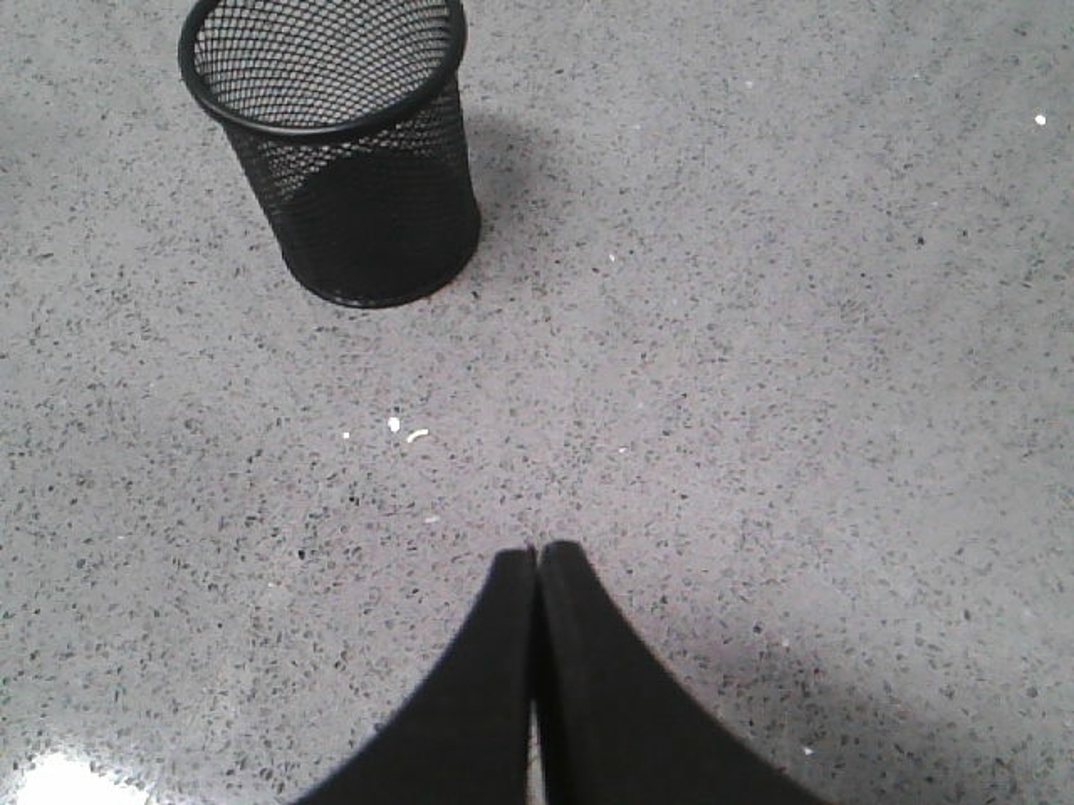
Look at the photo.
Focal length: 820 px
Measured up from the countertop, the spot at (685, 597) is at 0 cm.
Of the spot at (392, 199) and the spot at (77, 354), the spot at (77, 354) is lower.
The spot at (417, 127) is 8 cm above the countertop.
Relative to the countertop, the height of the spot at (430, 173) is 6 cm.
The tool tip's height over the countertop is 15 cm.
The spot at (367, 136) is 9 cm above the countertop.
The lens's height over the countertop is 27 cm.
